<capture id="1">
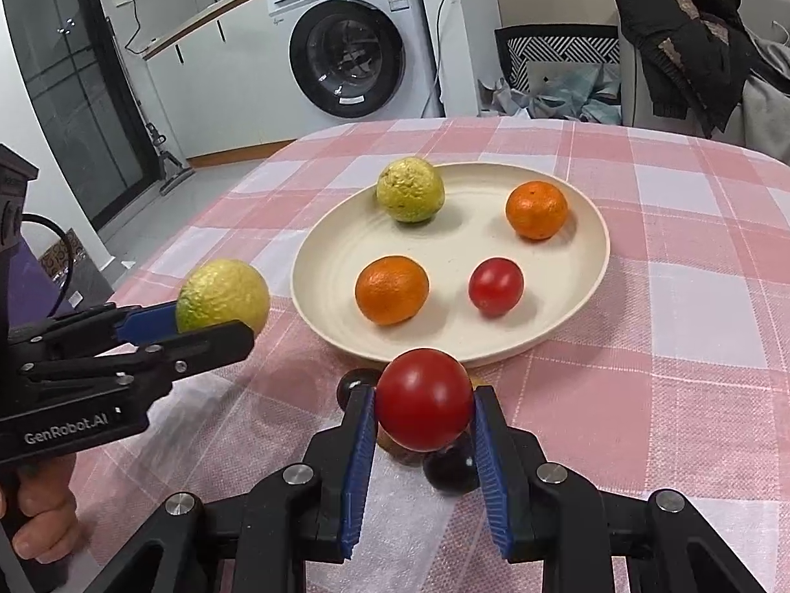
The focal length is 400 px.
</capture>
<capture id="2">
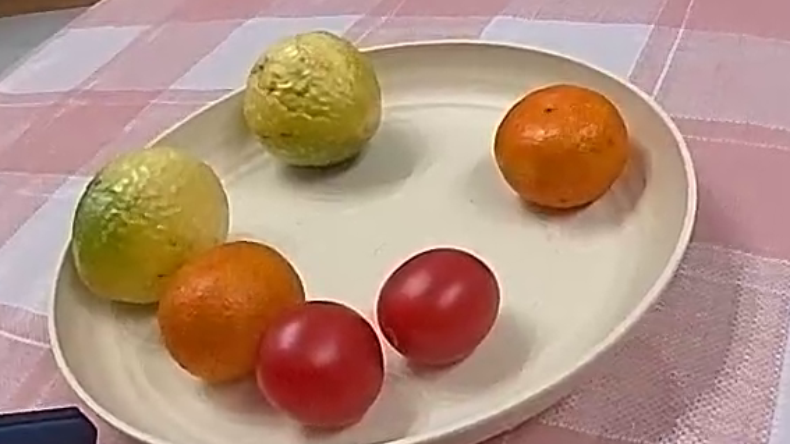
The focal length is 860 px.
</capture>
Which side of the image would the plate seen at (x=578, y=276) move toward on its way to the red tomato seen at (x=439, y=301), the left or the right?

left

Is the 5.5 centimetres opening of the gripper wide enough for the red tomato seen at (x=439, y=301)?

yes

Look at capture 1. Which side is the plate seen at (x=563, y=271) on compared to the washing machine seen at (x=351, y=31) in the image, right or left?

right

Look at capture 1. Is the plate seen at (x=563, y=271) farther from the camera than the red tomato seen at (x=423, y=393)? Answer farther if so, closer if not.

farther

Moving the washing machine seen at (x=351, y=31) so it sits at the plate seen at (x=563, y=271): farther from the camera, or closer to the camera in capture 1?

closer

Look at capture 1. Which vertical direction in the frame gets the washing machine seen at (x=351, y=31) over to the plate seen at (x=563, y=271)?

down

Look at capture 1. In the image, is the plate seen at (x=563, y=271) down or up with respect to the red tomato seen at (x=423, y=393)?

up

